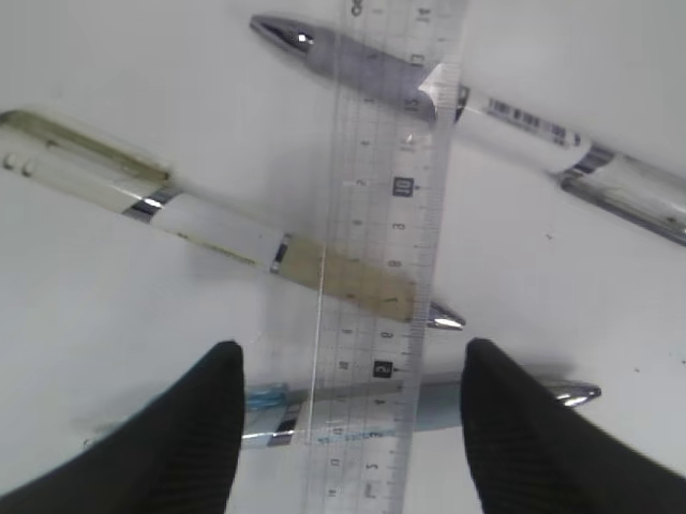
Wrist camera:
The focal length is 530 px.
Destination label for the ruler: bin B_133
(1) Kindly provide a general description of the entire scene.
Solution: Three pens with differently coloured grips lie on a plain, light-coloured surface. A transparent ruler with printed markings lies across all of them. Two dark gripper fingers are visible at the lower edge of the view.
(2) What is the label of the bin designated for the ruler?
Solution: The ruler is designated for bin B_133.
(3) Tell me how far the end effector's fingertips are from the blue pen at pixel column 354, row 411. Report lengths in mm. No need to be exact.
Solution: 30
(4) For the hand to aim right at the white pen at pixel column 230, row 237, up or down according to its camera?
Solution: up
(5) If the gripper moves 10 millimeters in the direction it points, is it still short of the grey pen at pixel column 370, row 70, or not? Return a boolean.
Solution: true
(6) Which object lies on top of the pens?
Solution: The transparent ruler.
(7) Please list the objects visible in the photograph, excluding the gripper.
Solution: Three pens and a transparent ruler.
